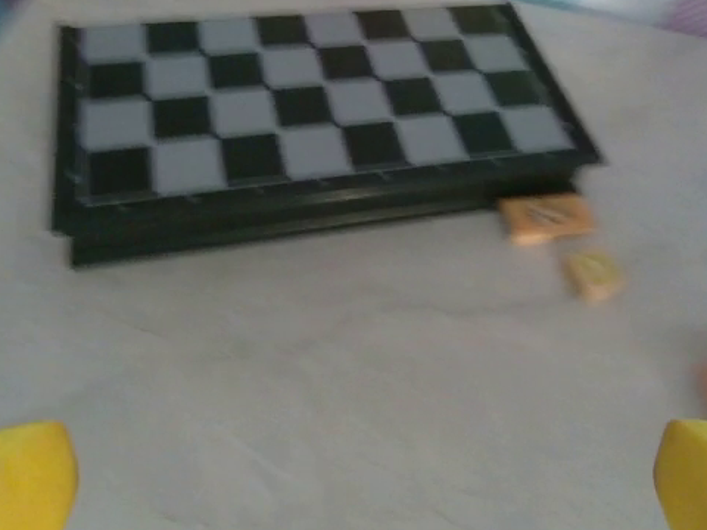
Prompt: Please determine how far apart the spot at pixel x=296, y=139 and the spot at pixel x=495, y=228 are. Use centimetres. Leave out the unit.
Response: 15.1

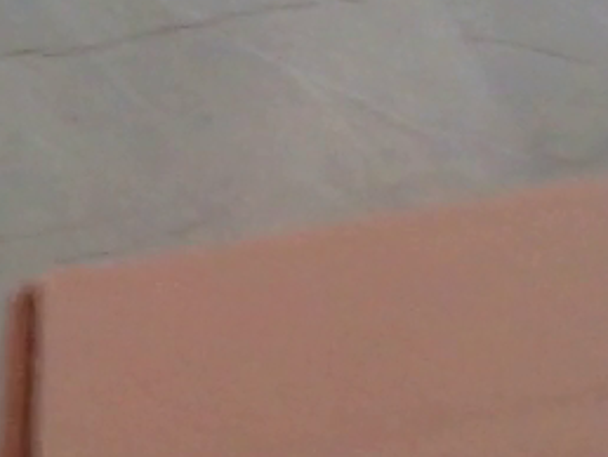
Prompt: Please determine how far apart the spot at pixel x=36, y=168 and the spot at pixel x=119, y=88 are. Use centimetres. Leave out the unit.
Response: 1.8

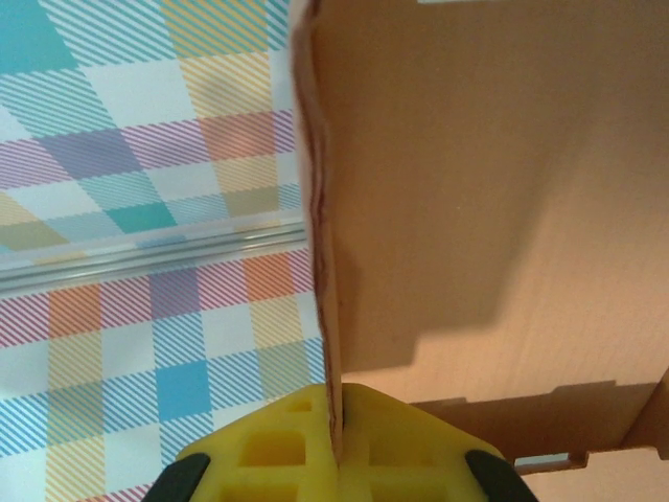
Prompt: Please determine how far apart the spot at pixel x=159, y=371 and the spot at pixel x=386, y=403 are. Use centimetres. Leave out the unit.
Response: 71.9

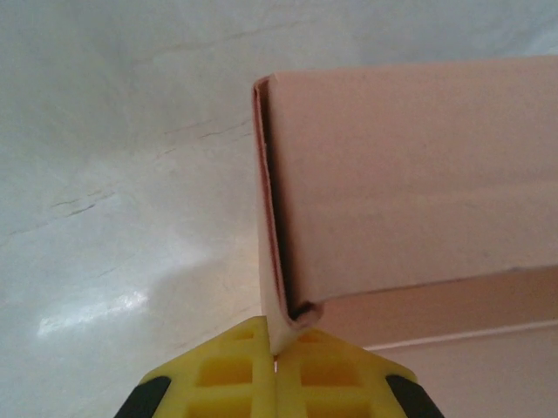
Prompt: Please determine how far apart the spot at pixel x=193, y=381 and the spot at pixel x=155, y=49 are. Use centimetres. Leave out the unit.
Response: 10.4

